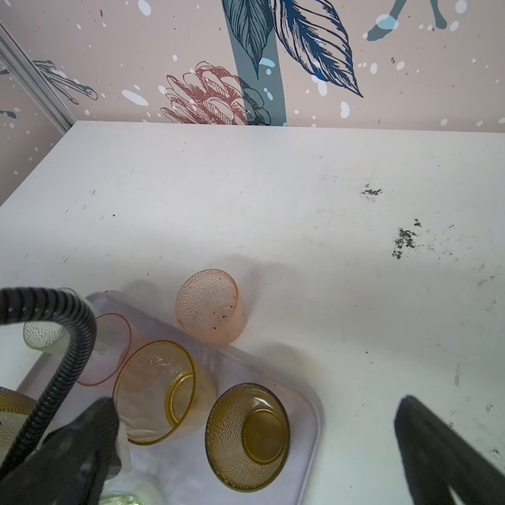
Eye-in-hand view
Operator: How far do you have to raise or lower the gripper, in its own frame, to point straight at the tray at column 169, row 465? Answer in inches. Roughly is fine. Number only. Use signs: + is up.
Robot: -10
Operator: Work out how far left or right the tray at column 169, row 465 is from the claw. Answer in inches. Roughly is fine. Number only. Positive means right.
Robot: -4
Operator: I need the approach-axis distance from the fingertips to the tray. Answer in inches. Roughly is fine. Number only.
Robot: 5
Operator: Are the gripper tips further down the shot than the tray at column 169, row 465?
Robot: no
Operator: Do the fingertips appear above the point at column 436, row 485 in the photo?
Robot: yes
